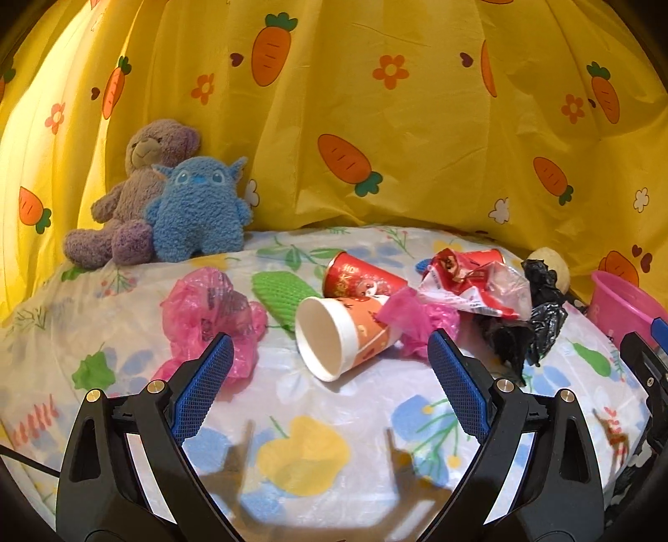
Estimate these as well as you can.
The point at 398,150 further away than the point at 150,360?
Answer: yes
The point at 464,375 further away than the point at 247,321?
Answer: no
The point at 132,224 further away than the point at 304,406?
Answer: yes
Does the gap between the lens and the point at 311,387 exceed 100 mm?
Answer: yes
